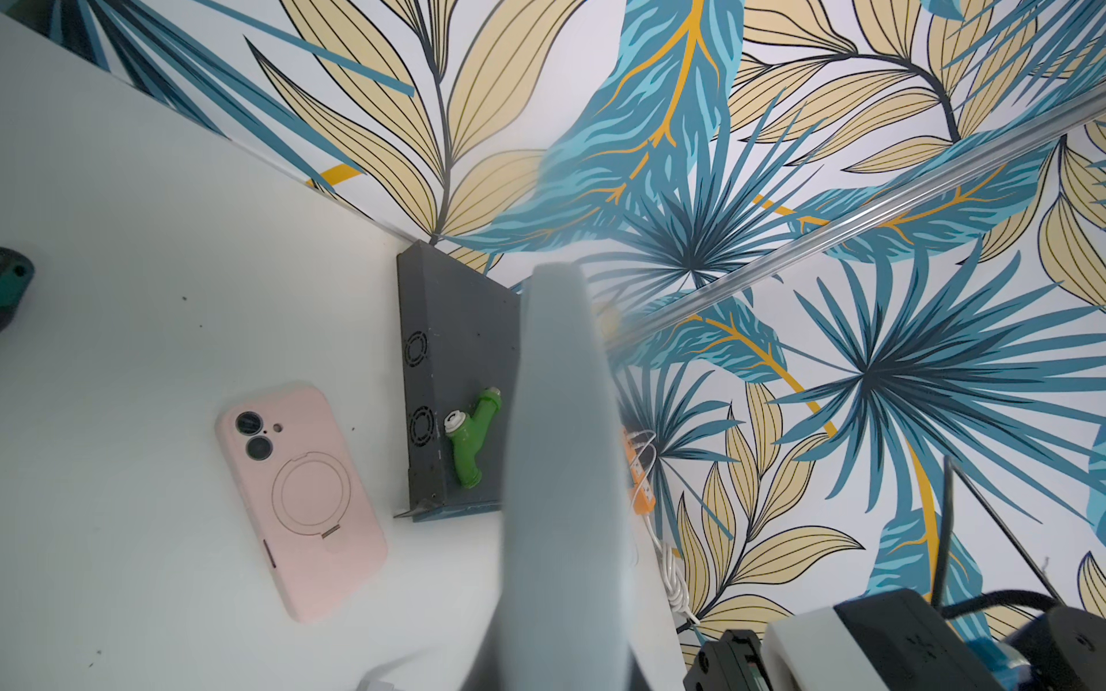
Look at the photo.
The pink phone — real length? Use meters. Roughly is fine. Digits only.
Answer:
0.15
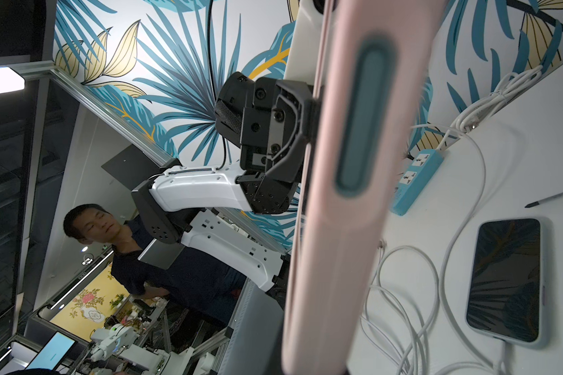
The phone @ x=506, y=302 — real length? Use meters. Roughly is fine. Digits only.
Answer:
0.15
